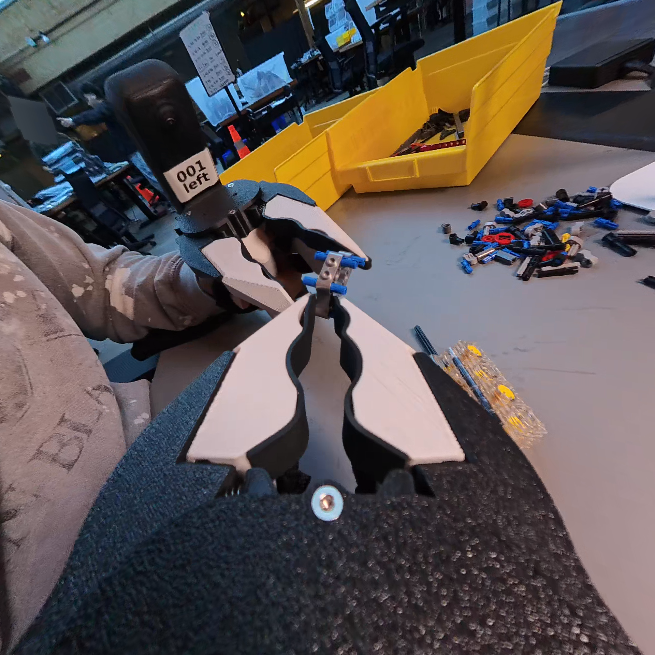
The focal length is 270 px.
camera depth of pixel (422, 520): 49 millimetres
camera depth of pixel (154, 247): 3594 millimetres
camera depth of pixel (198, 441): 67 millimetres
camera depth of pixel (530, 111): 421 millimetres
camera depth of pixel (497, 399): 152 millimetres
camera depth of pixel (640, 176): 243 millimetres
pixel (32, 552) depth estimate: 171 millimetres
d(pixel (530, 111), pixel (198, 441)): 610 millimetres
